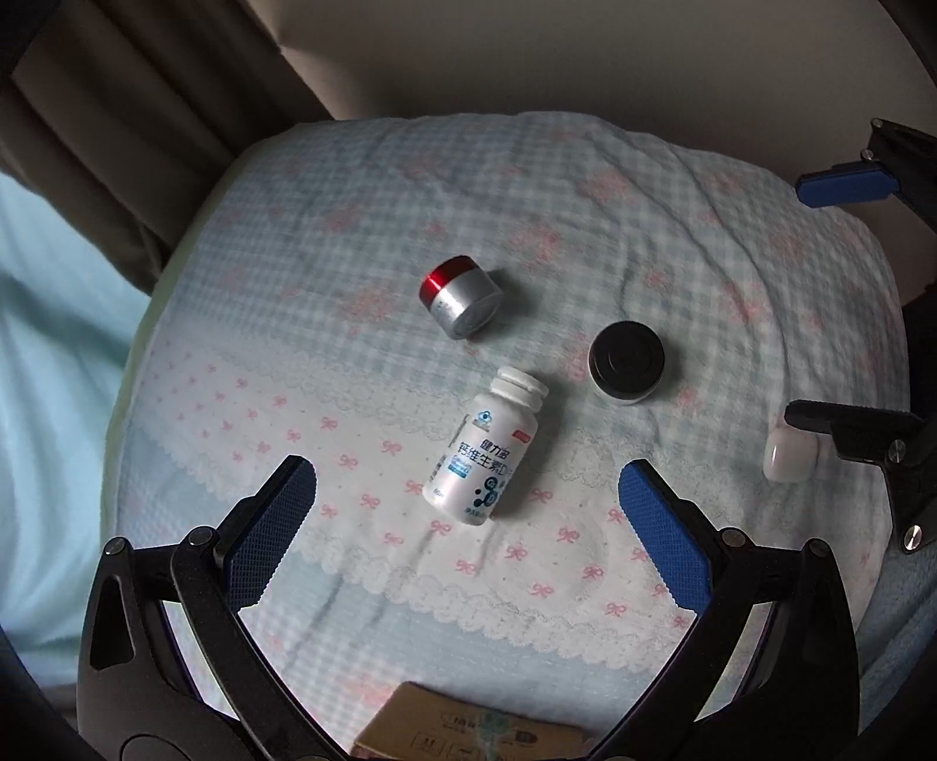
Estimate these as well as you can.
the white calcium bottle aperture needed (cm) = 4.6
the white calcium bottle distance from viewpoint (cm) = 21.6
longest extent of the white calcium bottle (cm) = 10.4
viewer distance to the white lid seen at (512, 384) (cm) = 23.4
